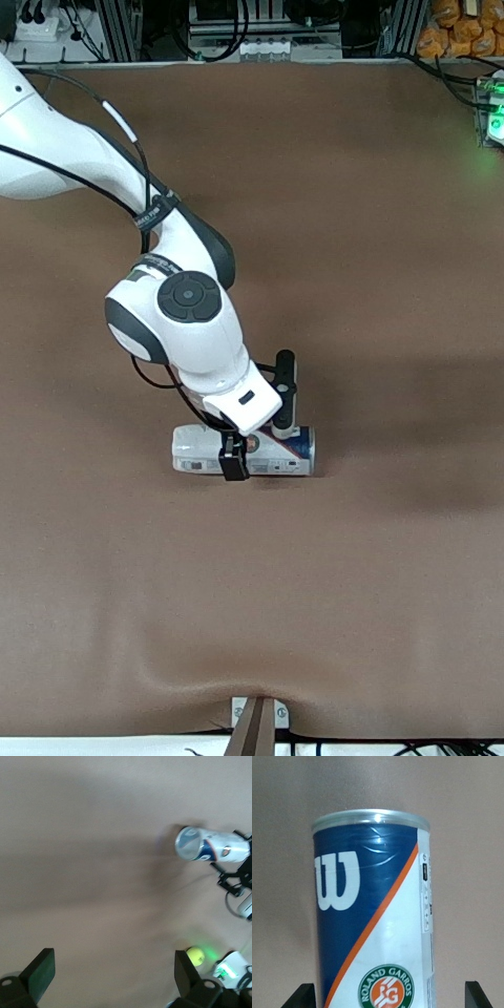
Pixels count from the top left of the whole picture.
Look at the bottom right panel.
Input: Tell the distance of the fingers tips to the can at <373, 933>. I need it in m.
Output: Distance from the claw tips to the can at <373, 933> is estimated at 0.063 m.
